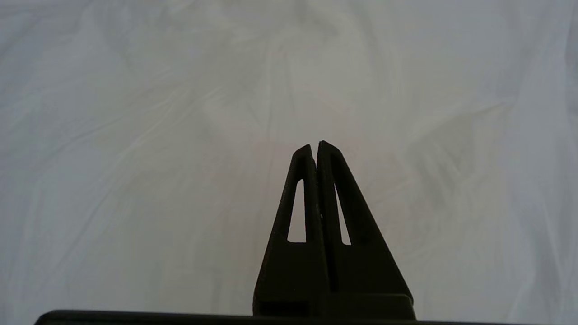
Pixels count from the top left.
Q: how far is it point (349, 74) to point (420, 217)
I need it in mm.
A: About 160 millimetres.
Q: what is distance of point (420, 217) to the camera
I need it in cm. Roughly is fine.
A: Roughly 24 centimetres from the viewpoint.
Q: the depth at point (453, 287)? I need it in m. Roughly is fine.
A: Point (453, 287) sits about 0.22 metres away.
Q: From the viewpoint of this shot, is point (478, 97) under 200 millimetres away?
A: no
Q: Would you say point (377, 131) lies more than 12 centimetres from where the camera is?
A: yes
